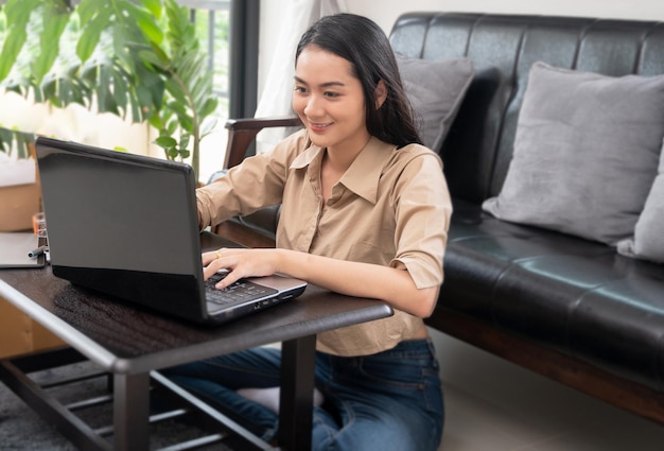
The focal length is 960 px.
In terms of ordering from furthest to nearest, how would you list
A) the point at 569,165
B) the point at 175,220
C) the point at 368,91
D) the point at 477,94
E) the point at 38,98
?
the point at 38,98 → the point at 477,94 → the point at 569,165 → the point at 368,91 → the point at 175,220

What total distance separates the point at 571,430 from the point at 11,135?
2.11 metres

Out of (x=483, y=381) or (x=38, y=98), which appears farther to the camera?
(x=38, y=98)

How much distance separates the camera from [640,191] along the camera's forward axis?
8.09 ft

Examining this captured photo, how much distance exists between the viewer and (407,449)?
73.9 inches

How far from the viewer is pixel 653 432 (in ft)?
7.90

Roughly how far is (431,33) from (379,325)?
5.28ft

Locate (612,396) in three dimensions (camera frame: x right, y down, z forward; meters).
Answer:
(0.59, 0.36, 2.04)

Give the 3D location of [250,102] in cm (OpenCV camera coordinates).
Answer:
(-36, -55, 430)

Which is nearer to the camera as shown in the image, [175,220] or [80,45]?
[175,220]

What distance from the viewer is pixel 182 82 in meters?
3.81

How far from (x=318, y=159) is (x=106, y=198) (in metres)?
0.55

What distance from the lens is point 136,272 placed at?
1.35 metres

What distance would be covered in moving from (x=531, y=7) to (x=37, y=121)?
2.11m

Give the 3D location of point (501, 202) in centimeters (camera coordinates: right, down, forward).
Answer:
(48, -7, 274)

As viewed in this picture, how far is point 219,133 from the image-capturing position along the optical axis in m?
4.70

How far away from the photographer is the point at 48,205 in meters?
1.45

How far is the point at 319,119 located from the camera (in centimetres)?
165

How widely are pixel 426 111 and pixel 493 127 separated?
215 millimetres

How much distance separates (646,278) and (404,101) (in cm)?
81

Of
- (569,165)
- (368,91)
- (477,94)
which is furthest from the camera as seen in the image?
(477,94)

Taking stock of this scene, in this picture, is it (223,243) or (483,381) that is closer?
(223,243)

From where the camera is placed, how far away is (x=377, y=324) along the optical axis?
6.08 feet
